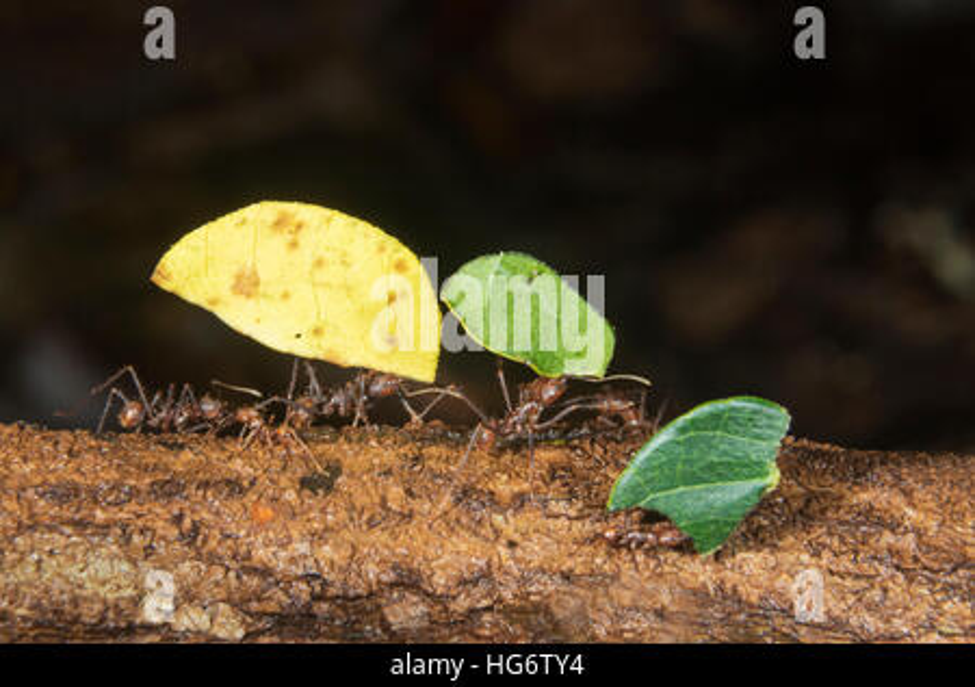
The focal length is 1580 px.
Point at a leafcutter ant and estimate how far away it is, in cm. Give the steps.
Location: (534, 410)
Edges: (410, 395), (648, 384)
Apparent size = √((648 − 410)² + (395 − 384)²) = 238 px
Actual size ≈ 1.7 cm
Distance from the camera = focal length × actual size ÷ apparent size = 1580 × 1.7 ÷ 238 = 11.3 cm
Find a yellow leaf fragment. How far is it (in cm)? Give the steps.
Location: (310, 287)
Edges: (174, 245), (438, 326)
Apparent size = √((438 − 174)² + (326 − 245)²) = 276 px
Actual size ≈ 2.0 cm
Distance from the camera = focal length × actual size ÷ apparent size = 1580 × 2.0 ÷ 276 = 11.4 cm
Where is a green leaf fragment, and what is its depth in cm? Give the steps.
Location: (707, 469)
Edges: (612, 510), (787, 415)
Apparent size = √((787 − 612)² + (510 − 415)²) = 199 px
Actual size ≈ 1.2 cm
Distance from the camera = focal length × actual size ÷ apparent size = 1580 × 1.2 ÷ 199 = 9.5 cm
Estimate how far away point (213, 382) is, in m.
0.12
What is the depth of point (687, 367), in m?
0.13
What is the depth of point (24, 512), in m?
0.10
